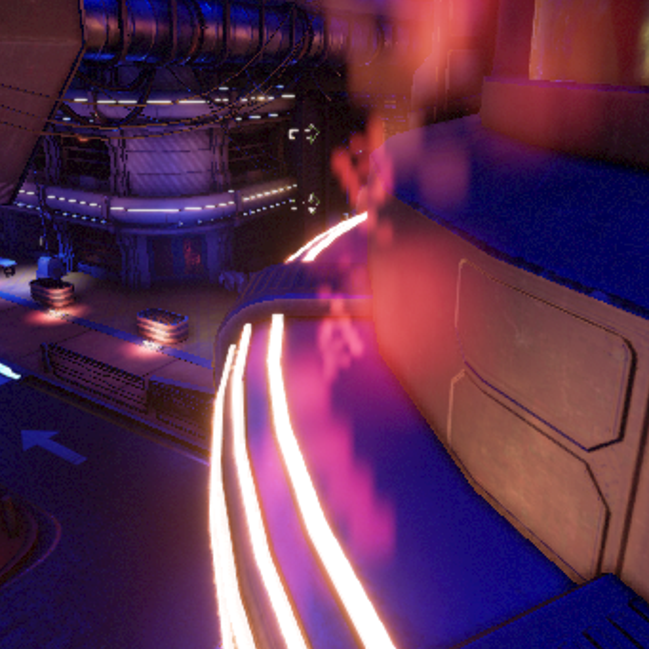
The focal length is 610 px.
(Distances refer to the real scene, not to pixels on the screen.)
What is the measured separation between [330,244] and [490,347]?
2.43 m

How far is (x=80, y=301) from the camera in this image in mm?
28769

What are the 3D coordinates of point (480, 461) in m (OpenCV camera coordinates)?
(0.41, 0.35, 1.61)

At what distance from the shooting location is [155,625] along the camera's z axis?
1300 centimetres

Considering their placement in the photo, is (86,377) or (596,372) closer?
(596,372)

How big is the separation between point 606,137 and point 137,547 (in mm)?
15262

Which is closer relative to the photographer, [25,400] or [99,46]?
[99,46]

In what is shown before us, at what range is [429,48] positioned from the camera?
25.9m

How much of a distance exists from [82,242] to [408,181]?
32.9 meters

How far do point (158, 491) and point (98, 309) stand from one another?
44.6 ft

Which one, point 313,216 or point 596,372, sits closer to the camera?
point 596,372

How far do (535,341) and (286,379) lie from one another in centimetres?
109

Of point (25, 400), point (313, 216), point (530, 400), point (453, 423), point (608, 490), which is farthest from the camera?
point (313, 216)

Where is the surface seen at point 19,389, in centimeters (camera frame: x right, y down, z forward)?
(-1046, 211, 2179)

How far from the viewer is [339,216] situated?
37.0 m

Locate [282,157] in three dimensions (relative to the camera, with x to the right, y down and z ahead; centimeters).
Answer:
(-223, -916, 3234)

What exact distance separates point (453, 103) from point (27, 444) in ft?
60.0

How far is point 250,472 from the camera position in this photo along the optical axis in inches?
71.1

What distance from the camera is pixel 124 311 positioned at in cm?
2764

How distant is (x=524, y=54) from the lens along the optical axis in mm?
3434

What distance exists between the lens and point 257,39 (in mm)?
17536

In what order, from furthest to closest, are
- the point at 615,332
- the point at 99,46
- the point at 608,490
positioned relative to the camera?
the point at 99,46, the point at 608,490, the point at 615,332

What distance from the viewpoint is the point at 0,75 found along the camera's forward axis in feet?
34.6
